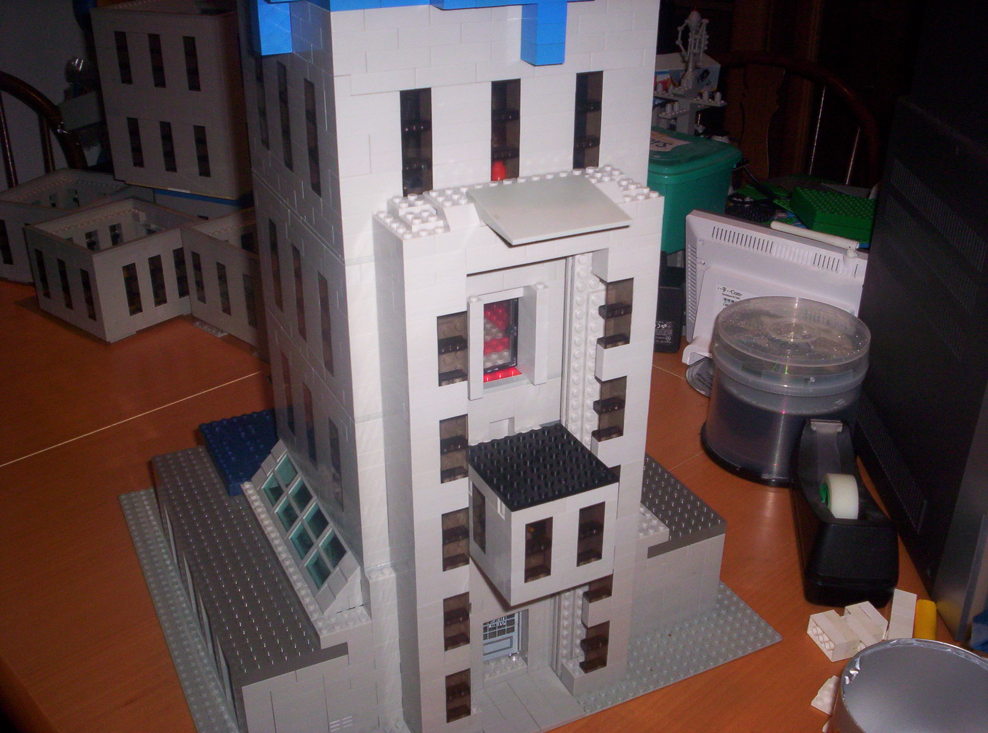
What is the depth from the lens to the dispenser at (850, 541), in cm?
81.1
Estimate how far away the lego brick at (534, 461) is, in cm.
57.2
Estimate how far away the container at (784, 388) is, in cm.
92.7
